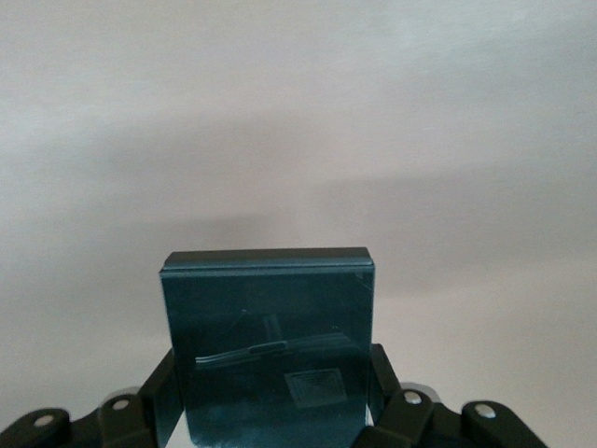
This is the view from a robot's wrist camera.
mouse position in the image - can't see any mouse
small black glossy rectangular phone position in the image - (270, 350)
